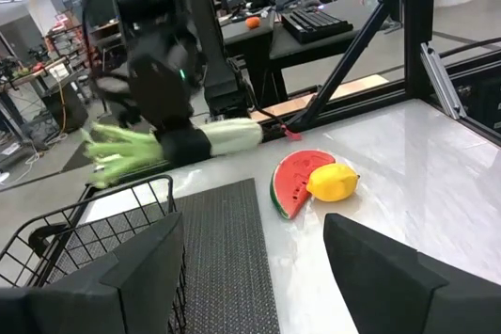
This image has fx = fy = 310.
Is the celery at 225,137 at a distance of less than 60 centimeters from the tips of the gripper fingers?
Yes
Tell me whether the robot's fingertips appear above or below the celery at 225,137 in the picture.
Below
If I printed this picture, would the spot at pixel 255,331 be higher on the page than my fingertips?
No
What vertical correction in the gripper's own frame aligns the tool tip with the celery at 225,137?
4.4 centimeters down
